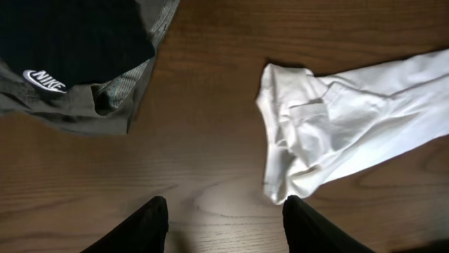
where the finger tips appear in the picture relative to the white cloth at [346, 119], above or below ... below
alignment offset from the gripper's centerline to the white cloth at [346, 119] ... 21 centimetres to the right / 9 centimetres down
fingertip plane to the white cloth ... 28 centimetres
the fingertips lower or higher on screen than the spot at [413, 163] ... lower
